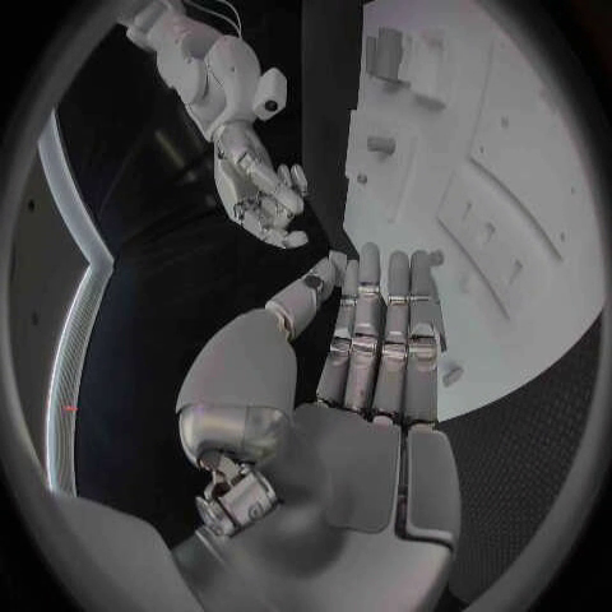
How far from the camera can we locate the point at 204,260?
3.181ft

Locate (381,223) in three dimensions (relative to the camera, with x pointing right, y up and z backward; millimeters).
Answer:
(123, 111, -261)

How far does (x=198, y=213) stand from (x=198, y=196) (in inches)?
4.87

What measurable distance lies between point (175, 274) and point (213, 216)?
47.9cm

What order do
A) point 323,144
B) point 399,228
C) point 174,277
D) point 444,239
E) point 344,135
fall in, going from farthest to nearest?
1. point 174,277
2. point 323,144
3. point 344,135
4. point 399,228
5. point 444,239

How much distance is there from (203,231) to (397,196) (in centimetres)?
128.9

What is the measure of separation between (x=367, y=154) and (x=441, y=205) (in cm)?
14.0

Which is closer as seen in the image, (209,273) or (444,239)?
(444,239)

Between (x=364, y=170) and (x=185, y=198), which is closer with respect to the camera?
(x=364, y=170)

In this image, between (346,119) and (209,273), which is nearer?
(346,119)

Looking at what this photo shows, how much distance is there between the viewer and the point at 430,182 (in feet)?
0.487

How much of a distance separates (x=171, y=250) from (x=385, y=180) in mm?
1371

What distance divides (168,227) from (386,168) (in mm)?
1502

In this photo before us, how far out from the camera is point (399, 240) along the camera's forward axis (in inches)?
9.06

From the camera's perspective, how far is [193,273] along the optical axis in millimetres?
926

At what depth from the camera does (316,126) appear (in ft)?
1.264

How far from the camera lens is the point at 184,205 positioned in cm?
98.5

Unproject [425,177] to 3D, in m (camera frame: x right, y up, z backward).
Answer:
(0.137, 0.121, -0.152)

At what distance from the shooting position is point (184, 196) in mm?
937

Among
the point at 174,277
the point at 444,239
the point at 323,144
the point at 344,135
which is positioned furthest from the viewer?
the point at 174,277

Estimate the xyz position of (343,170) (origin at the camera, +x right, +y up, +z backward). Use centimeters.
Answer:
(7.8, 24.2, -33.3)

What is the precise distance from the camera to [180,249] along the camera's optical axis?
3.298 ft

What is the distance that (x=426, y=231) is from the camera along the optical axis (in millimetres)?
176
